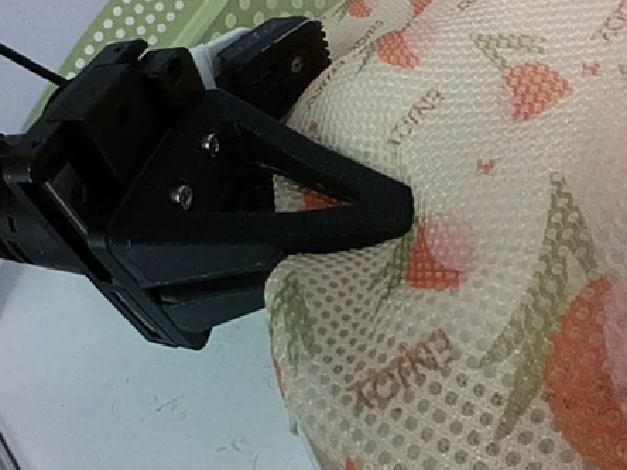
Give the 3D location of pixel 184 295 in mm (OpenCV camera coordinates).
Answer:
(-40, 18, 145)

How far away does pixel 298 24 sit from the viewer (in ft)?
0.639

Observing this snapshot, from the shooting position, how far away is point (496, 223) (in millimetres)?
88

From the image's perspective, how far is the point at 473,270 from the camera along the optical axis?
0.280ft

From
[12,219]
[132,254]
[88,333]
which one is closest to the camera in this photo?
[132,254]

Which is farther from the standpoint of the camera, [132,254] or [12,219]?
[12,219]

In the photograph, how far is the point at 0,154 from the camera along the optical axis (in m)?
0.157

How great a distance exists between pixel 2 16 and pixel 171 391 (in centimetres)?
56.9

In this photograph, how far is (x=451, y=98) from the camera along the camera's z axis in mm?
122

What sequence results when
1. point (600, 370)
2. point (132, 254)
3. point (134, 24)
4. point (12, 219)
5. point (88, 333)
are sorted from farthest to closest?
1. point (134, 24)
2. point (88, 333)
3. point (12, 219)
4. point (132, 254)
5. point (600, 370)

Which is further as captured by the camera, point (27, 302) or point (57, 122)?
point (27, 302)

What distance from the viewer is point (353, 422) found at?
0.255 ft

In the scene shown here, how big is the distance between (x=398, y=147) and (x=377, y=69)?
34 millimetres

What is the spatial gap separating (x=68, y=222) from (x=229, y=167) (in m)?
0.052

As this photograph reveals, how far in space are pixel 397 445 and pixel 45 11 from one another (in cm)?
71.3

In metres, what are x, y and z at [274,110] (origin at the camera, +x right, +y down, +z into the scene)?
(-0.016, -0.051, 0.196)

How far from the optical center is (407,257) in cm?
10.6

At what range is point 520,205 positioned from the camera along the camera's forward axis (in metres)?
0.087

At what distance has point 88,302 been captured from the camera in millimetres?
352

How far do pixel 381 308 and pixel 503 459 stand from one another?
1.55 inches

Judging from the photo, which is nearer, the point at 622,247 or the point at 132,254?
the point at 622,247

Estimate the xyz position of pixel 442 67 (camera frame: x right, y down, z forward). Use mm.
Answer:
(37, -48, 130)

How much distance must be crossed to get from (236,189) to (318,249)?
0.046 meters
